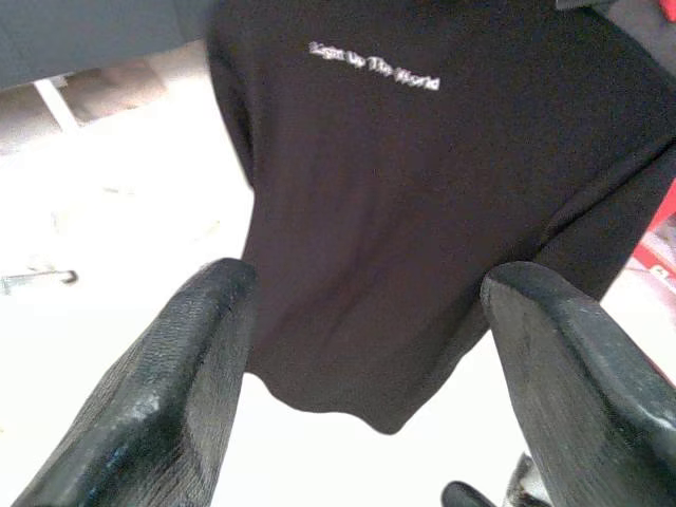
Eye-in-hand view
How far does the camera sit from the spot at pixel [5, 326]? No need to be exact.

approximately 0.95 m

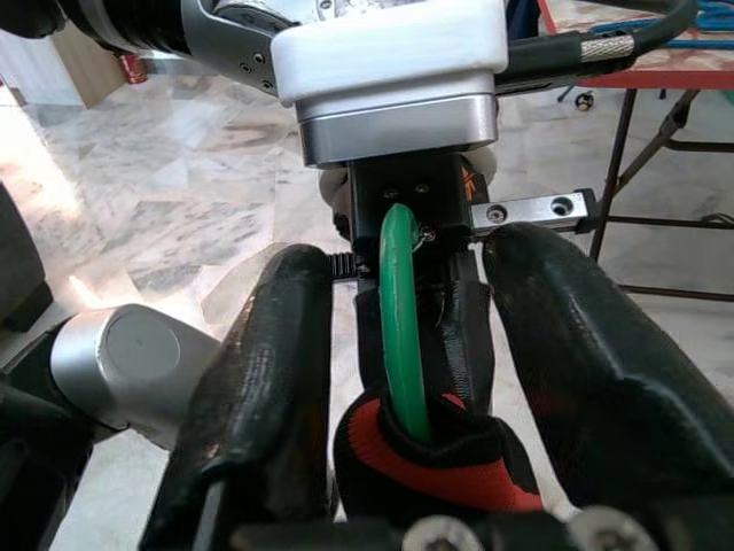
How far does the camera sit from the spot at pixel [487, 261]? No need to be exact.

approximately 0.09 m

